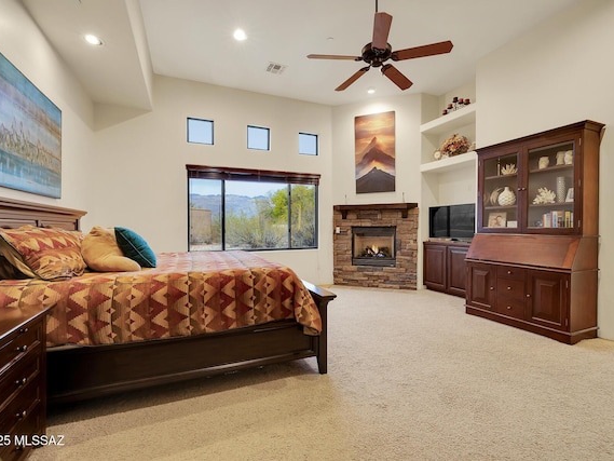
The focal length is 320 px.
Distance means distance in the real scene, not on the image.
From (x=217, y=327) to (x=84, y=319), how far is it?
759 millimetres

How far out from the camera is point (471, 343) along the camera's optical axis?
303 cm

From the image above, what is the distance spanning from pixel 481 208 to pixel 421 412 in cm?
313

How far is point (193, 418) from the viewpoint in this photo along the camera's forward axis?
6.25 ft

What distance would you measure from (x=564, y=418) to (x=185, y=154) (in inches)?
212

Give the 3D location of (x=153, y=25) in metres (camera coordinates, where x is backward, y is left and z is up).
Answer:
(-3.80, 1.80, 2.42)

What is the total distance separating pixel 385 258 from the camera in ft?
19.5

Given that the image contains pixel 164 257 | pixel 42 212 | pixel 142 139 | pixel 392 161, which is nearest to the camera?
pixel 42 212

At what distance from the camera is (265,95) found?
18.8 feet

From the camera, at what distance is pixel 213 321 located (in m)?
2.17

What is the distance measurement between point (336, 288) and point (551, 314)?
130 inches

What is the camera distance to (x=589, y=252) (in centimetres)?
316

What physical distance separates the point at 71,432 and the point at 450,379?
2416mm

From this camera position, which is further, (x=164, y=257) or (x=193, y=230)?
(x=193, y=230)

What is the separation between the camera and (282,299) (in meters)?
2.38

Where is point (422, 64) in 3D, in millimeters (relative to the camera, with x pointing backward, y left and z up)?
(-4681, -1730, 2479)

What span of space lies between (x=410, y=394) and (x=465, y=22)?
411cm

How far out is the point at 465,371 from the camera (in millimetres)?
2426

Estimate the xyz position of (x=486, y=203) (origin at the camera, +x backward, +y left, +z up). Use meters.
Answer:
(-4.14, -2.39, 0.36)

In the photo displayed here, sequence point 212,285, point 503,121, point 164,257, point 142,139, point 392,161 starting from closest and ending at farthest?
point 212,285 → point 164,257 → point 503,121 → point 142,139 → point 392,161

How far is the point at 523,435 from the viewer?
5.50 feet

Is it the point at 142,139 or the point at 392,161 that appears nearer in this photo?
the point at 142,139

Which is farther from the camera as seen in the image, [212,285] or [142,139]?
[142,139]
